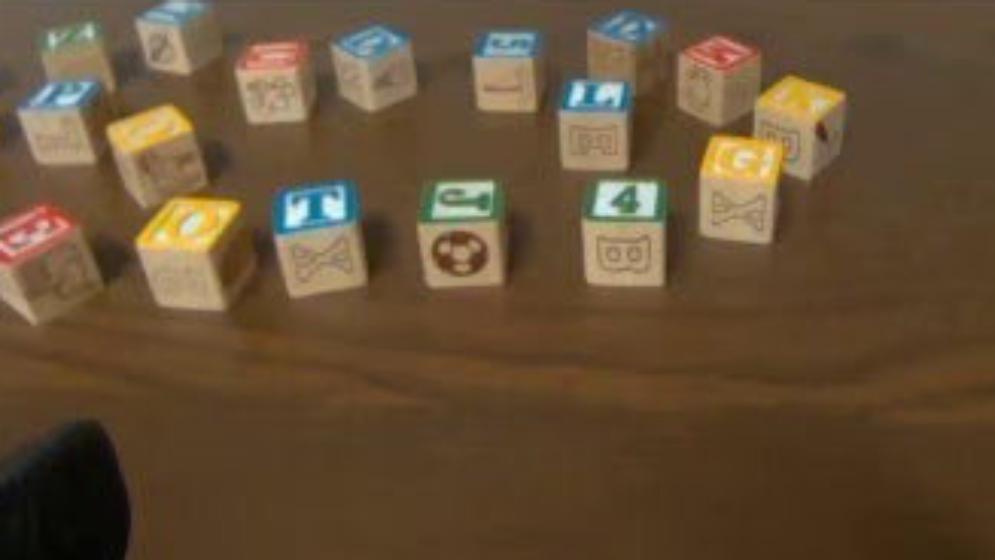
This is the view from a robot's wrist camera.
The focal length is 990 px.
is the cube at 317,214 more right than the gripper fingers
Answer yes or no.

No.

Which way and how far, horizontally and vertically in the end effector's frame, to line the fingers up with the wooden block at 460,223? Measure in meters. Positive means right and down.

-0.05, 0.11

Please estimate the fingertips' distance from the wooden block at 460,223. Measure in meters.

0.28

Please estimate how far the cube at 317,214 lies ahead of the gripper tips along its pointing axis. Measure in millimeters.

252

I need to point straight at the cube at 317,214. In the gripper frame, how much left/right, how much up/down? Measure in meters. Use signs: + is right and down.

-0.11, 0.11

